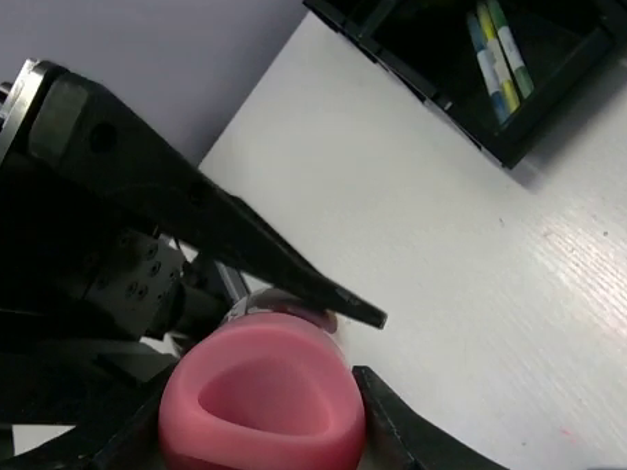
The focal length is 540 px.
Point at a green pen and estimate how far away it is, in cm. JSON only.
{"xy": [516, 62], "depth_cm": 43.6}
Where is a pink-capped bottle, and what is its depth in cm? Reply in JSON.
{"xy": [261, 410], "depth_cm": 10.6}
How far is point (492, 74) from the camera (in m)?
0.449
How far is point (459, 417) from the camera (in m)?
0.407
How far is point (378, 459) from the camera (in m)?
0.098
